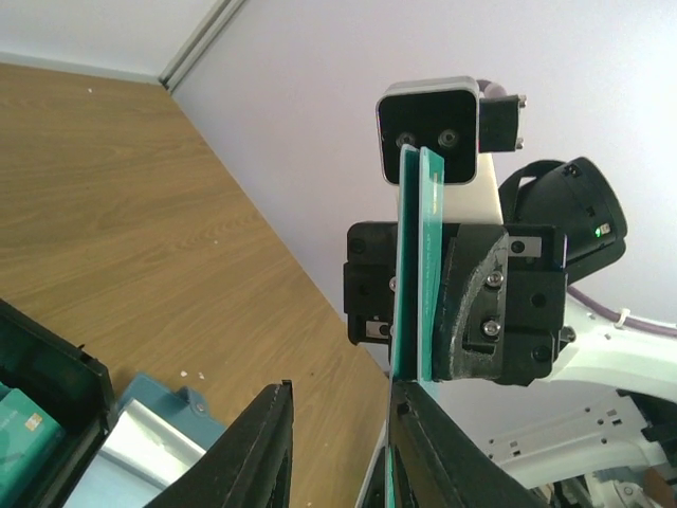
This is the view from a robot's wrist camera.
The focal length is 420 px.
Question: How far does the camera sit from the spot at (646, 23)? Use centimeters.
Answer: About 56.0 centimeters.

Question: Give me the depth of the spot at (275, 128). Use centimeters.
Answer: About 76.8 centimeters.

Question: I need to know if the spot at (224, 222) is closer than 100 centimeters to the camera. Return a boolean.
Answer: True

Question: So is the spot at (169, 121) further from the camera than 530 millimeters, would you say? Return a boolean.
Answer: True

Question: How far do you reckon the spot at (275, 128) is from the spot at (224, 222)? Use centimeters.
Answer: About 22.3 centimeters.

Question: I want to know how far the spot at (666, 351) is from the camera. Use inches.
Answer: About 12.6 inches.

